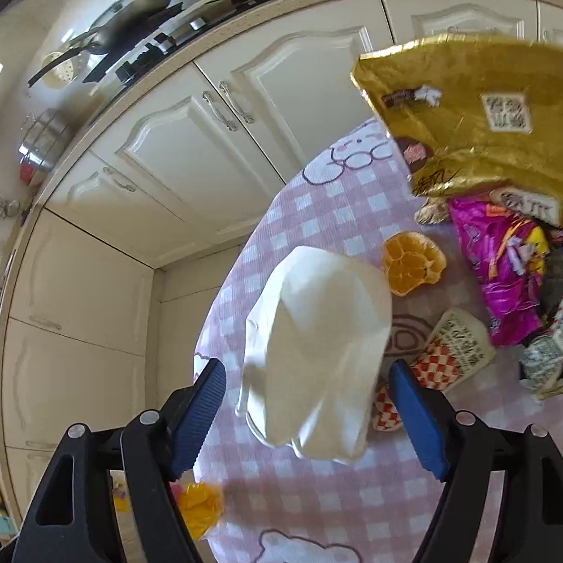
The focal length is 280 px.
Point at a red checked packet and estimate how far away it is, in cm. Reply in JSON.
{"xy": [446, 354], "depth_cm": 12.0}
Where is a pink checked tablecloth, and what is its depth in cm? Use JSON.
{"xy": [352, 507], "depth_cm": 11.7}
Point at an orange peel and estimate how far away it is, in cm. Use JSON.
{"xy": [412, 265], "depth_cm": 14.3}
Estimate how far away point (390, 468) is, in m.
0.12
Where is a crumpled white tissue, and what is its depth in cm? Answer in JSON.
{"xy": [318, 350], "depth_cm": 11.2}
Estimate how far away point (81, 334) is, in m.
0.77
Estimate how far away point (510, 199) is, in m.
0.10
